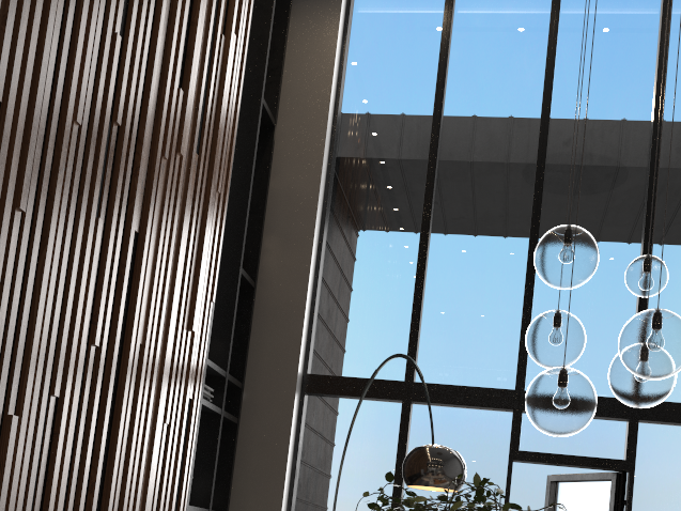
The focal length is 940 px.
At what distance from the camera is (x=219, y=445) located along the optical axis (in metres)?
7.18

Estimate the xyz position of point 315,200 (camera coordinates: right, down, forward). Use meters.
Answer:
(-0.20, -0.42, 7.74)

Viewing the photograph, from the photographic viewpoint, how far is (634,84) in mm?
7888

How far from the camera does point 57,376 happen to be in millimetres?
3998

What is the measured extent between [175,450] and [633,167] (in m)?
4.35

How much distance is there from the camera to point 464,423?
7226 mm

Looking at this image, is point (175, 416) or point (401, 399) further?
point (401, 399)

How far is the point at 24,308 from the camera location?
12.3ft

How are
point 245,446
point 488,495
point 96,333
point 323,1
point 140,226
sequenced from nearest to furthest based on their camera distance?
1. point 488,495
2. point 96,333
3. point 140,226
4. point 245,446
5. point 323,1

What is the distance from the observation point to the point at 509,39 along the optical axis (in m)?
8.20

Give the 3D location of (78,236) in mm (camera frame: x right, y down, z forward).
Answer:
(-1148, -78, 4200)

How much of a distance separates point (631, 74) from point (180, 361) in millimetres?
4540

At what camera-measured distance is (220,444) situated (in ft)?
23.5

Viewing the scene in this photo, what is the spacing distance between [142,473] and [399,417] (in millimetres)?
2861

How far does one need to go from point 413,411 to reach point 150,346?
2.90 meters

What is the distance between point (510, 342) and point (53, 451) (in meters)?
4.27

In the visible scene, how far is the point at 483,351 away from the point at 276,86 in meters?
2.75

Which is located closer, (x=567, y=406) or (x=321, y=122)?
(x=567, y=406)

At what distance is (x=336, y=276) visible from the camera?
7795 mm

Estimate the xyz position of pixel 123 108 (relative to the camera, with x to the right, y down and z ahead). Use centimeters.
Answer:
(-103, -68, 469)

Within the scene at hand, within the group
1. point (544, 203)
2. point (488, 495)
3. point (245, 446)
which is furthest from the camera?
point (544, 203)

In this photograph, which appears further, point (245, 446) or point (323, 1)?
point (323, 1)

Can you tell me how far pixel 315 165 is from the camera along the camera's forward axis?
7.84 metres
